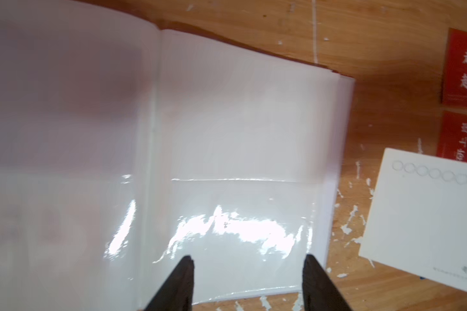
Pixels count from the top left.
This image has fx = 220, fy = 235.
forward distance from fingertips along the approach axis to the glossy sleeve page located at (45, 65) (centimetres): 10
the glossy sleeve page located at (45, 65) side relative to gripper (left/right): left
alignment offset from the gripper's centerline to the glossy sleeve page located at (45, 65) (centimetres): left by 15, then up by 7
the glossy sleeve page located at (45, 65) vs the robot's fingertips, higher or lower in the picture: higher
